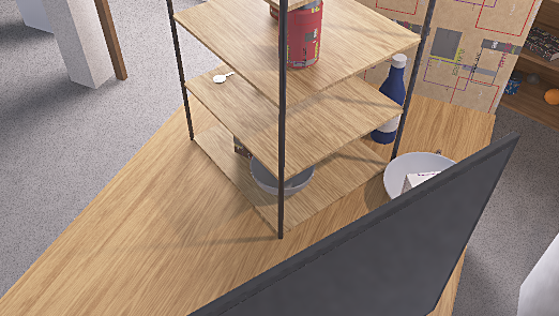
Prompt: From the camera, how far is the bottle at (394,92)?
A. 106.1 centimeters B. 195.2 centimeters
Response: A

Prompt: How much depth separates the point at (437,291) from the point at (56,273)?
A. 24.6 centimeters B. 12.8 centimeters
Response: A

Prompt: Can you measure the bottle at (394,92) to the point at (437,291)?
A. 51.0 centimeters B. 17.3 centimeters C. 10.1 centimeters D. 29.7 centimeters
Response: A

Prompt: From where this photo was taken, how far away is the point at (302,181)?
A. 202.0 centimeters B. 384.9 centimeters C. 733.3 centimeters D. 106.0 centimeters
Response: D

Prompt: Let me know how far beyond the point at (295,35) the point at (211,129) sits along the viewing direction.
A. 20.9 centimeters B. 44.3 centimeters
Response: B

